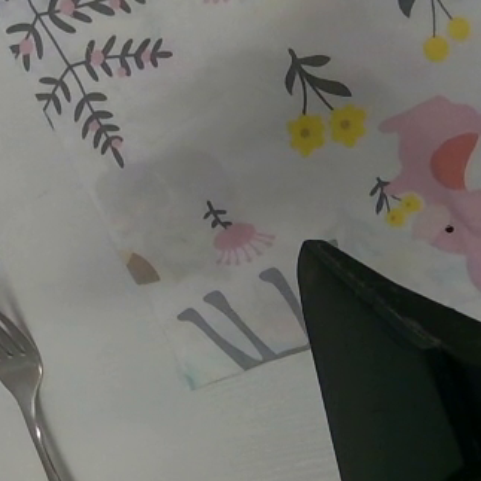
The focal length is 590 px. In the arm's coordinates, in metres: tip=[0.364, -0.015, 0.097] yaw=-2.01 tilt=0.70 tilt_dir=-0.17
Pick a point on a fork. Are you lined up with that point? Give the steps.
Fork: pixel (32, 414)
Spot straight below the gripper: (198, 186)
Error right in the image ≈ -0.079 m
Error up in the image ≈ -0.118 m
Image right, in the arm's axes = (cos(yaw), sin(yaw)) = (cos(-2.01), sin(-2.01)) = (-0.425, -0.905)
Image up, in the arm's axes = (-sin(yaw), cos(yaw)) = (0.905, -0.425)
Move = error right · image right + error up · image up = -0.079 · (-0.425, -0.905) + (-0.118) · (0.905, -0.425) = (-0.073, 0.122) m
New position = tip + move = (0.364, -0.015) + (-0.073, 0.122) = (0.291, 0.107) m
Length of the move = √((-0.073)² + 0.122²) = 0.142 m
Lined up (within 0.02 m)? 0.142 ≥ 0.02, so no
